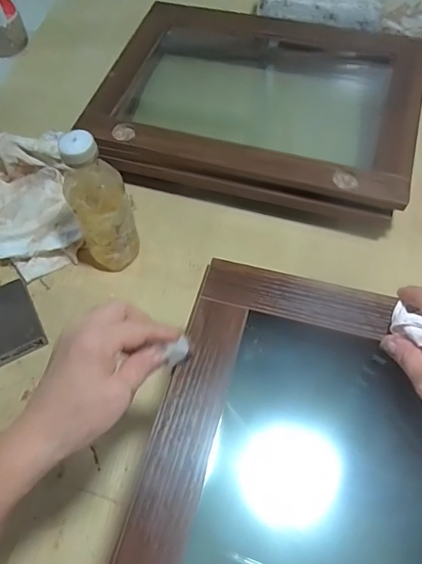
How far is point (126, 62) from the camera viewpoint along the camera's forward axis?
732 mm

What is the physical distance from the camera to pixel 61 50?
2.631 ft

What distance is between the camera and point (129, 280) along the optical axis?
0.65 meters

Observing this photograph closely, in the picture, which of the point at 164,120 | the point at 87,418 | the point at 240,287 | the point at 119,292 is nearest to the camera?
the point at 87,418

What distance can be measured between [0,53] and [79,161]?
0.64m

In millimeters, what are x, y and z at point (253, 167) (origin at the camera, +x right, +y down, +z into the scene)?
(58, -161, 650)

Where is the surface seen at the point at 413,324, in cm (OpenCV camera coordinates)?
(15.9, 3.3, 37.4)

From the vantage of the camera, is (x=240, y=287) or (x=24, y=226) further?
(x=24, y=226)

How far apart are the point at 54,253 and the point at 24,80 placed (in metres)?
0.39

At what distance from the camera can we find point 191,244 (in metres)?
0.69

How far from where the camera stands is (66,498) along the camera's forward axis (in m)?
0.50

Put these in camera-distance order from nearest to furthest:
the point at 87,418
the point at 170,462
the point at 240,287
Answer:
the point at 87,418 → the point at 170,462 → the point at 240,287

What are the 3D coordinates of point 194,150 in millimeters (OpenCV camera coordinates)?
(-25, -186, 655)

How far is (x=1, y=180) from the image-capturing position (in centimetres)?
70.6

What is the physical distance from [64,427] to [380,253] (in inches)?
20.18

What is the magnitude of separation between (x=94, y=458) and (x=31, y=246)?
0.31 m

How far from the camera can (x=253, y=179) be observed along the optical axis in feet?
2.17

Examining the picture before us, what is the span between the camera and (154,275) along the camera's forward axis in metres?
0.66

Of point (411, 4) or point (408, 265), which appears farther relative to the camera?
point (411, 4)

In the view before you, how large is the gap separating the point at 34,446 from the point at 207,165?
458 millimetres

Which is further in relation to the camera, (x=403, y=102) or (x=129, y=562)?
(x=403, y=102)

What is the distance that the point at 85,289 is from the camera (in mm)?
640

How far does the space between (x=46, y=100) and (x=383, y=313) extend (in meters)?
0.67
